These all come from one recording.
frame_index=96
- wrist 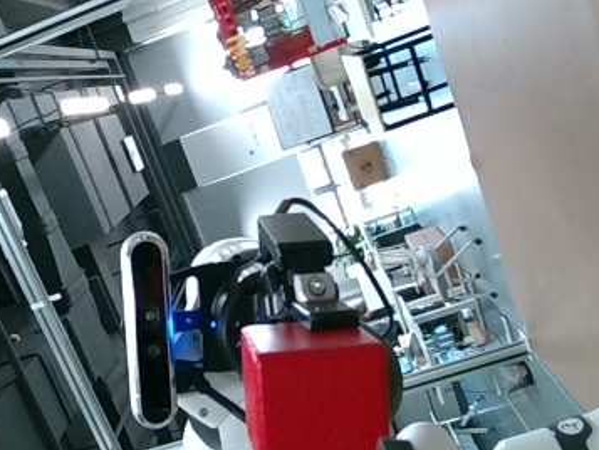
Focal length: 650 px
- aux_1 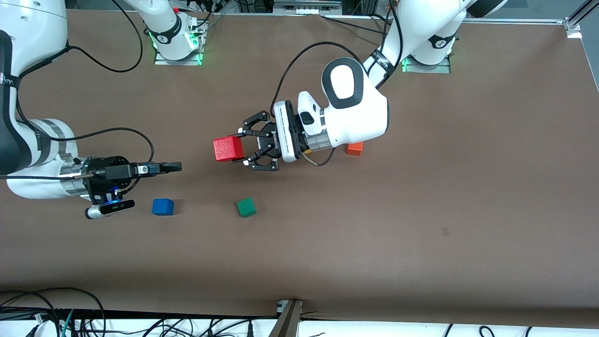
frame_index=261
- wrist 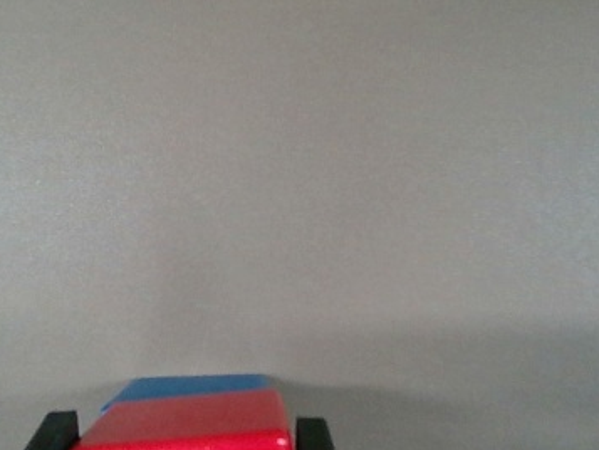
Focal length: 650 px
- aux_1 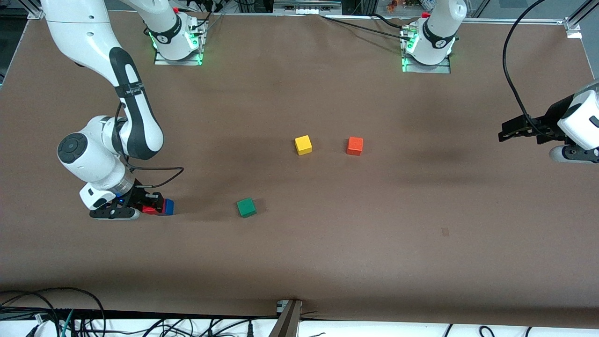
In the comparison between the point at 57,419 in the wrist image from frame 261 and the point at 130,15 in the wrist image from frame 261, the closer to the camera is the point at 57,419 in the wrist image from frame 261.
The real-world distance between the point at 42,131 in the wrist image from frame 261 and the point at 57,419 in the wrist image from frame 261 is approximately 0.127 meters.
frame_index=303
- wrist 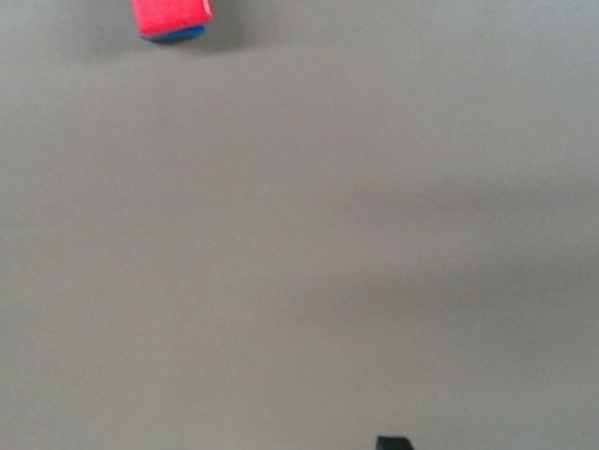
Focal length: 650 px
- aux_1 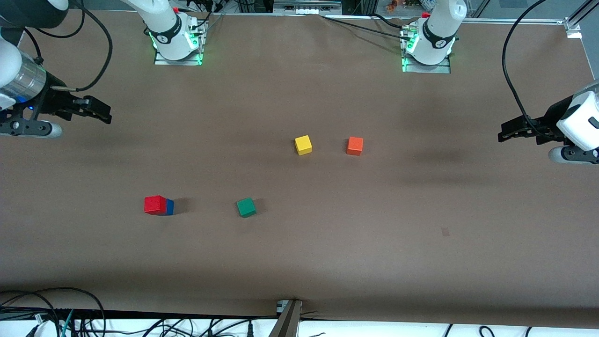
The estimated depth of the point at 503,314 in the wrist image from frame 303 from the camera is 0.608 meters.
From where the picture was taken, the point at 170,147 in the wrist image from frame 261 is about 0.238 meters away.
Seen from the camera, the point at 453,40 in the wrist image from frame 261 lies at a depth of 0.245 meters.
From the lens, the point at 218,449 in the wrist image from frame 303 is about 0.610 meters away.
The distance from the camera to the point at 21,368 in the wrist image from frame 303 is 0.568 meters.
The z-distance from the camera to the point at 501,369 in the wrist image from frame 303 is 0.622 meters.
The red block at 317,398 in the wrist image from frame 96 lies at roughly 0.291 meters from the camera.
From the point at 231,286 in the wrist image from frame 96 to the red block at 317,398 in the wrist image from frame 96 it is 0.145 meters.
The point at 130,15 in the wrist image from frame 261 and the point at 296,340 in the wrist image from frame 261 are 0.136 meters apart.
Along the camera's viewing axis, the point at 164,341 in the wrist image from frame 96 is 0.418 meters out.
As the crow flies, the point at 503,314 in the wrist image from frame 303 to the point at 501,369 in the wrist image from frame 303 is 0.055 meters.
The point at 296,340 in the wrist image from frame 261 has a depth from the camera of 0.236 meters.
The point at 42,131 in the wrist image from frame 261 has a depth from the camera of 0.237 meters.
